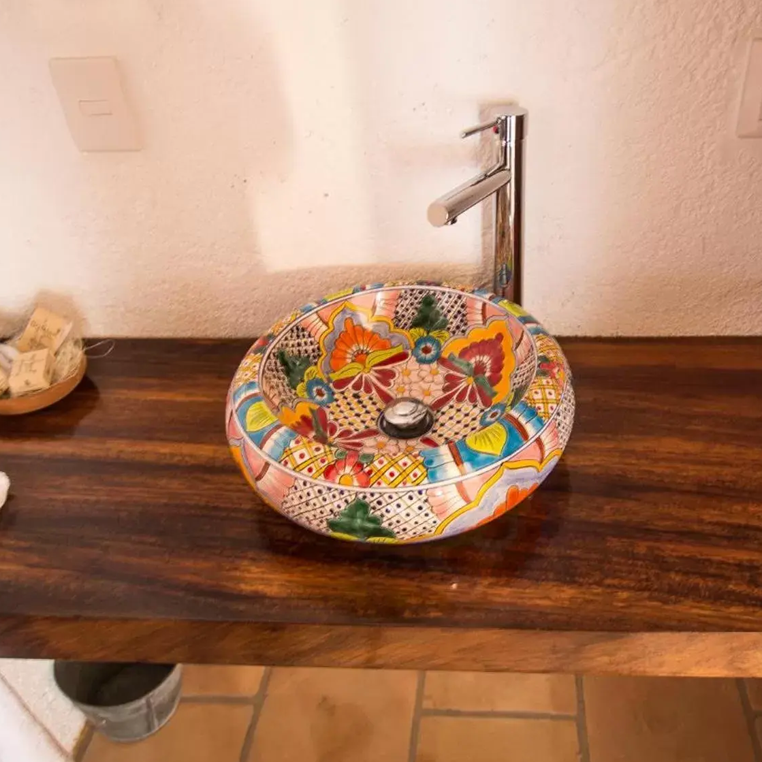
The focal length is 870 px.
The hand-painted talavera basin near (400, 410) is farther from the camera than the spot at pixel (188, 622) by 17.5 centimeters.
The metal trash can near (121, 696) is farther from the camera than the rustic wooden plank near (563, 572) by 51.6 centimeters.
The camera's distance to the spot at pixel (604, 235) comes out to 115.6 centimeters.
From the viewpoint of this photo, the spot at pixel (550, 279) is 119.6 centimeters away.
